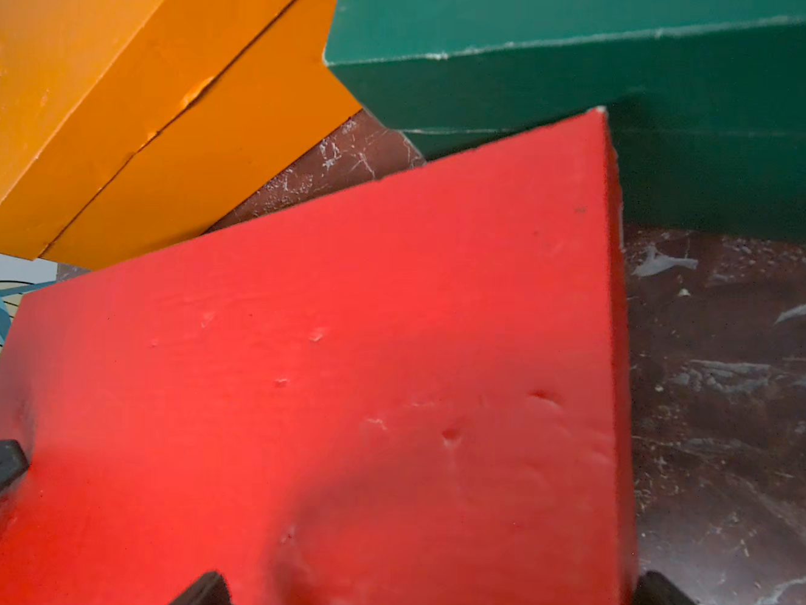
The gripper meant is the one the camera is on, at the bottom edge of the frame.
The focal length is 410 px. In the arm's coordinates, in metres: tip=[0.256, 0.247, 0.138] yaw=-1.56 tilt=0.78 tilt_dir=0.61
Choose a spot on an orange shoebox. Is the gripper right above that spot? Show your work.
Orange shoebox: pixel (142, 109)
Where the gripper would land: (429, 592)
Gap right in the picture ~ -0.211 m
Gap up in the picture ~ 0.209 m
Picture right, in the arm's axes = (cos(yaw), sin(yaw)) = (cos(-1.56), sin(-1.56)) = (0.011, -1.000)
Picture up, in the arm's axes = (-sin(yaw), cos(yaw)) = (1.000, 0.011)
Move = gap right * picture right + gap up * picture up = -0.211 * (0.011, -1.000) + 0.209 * (1.000, 0.011) = (0.207, 0.213) m
New position = tip + move = (0.256, 0.247) + (0.207, 0.213) = (0.463, 0.460) m
Length of the move = sqrt(0.207**2 + 0.213**2) = 0.297 m
Lined up (within 0.02 m)? 0.297 >= 0.02, so no
